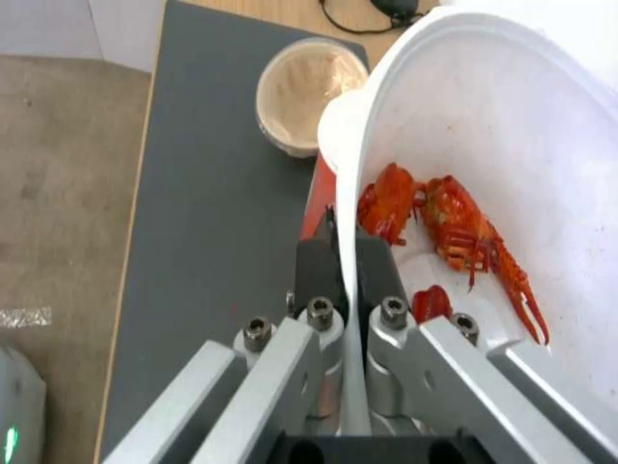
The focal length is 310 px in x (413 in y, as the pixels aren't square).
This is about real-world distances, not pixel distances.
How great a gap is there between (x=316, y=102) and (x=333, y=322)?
486mm

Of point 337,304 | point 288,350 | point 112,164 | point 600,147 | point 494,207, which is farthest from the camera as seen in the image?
point 112,164

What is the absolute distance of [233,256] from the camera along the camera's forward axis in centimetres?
41.5

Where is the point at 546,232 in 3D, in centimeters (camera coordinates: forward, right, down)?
(19.5, 14.9, 0.1)

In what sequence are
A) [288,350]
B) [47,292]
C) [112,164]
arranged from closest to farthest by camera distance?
[288,350]
[47,292]
[112,164]

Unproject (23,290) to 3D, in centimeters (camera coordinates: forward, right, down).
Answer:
(99.5, -92.4, 14.4)

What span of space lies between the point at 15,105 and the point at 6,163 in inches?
8.44

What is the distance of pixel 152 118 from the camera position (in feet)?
1.517

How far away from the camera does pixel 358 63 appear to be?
53.3 cm

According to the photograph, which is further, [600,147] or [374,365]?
[600,147]

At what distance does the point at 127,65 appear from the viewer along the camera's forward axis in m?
1.427

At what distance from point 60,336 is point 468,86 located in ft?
4.051

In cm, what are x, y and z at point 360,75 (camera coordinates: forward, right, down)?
(52.8, 8.6, -19.9)

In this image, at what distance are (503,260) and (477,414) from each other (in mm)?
161

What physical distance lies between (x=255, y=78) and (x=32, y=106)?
123.6cm

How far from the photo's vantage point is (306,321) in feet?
0.301

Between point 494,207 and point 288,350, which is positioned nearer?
point 288,350

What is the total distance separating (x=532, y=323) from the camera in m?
0.195

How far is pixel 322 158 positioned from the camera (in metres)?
0.307

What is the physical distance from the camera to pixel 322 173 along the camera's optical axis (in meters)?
0.315

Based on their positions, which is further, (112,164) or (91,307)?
(112,164)

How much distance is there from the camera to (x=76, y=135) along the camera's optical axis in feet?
4.061

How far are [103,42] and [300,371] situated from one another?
1685 millimetres
